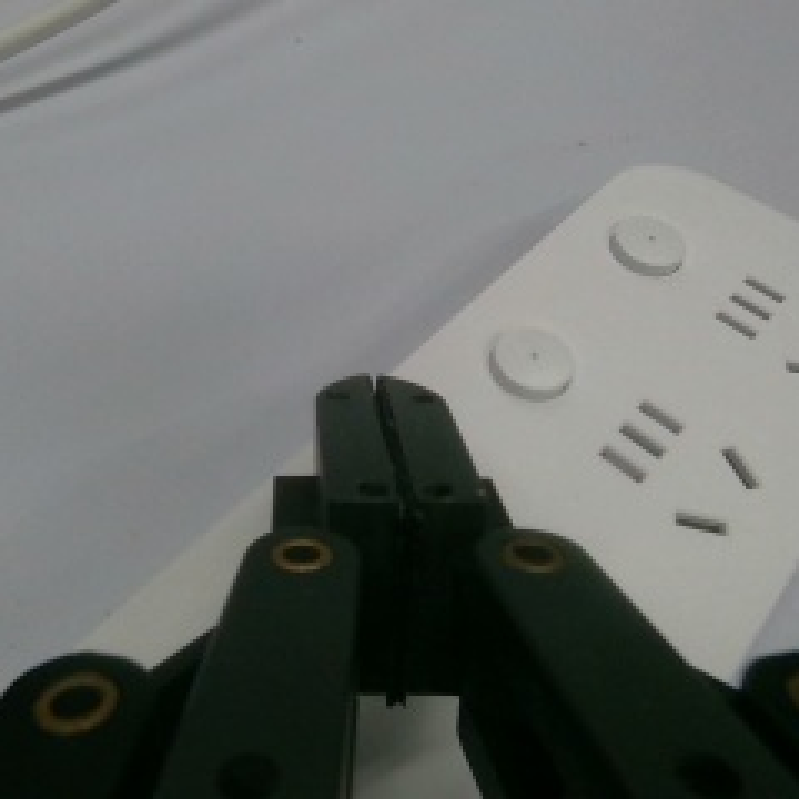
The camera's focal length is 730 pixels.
What's the minimum gripper opening that fits around the round button (inches)? Just the number.
0.6

In this picture, how far from the camera is the round button (inches)? Just the number.
4.9

Compute the depth of the power strip in camera coordinates. [inches] Just the number.
5.0

